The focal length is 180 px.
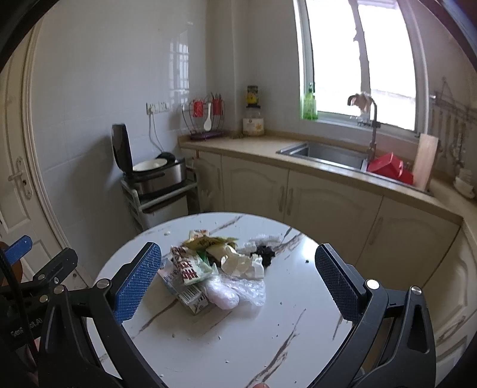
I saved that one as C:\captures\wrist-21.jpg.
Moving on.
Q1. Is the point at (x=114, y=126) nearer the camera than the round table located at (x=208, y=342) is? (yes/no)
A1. No

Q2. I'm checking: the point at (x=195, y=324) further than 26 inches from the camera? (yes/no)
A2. No

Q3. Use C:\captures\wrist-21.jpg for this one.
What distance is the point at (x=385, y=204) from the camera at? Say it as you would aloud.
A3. Twenty-two inches

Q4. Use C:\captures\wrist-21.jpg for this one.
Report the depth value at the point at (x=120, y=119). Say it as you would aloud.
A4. Thirty-nine inches

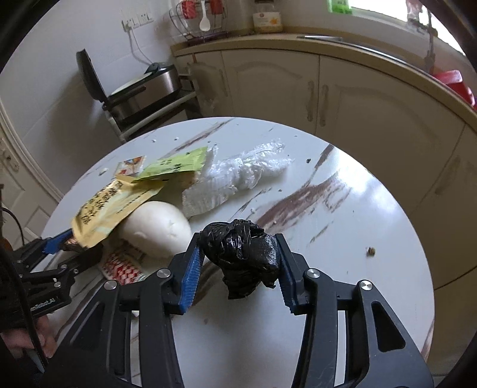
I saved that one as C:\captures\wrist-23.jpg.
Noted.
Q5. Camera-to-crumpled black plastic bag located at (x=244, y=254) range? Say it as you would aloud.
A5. Four inches

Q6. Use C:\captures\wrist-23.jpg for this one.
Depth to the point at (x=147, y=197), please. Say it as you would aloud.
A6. Six inches

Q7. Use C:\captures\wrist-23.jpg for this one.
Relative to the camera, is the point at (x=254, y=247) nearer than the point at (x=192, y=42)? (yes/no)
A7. Yes

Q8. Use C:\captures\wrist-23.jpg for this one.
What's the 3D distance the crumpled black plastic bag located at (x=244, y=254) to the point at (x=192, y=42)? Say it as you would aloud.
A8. Forty-seven inches

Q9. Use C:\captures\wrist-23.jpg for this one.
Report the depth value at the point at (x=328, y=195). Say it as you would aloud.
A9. Six inches

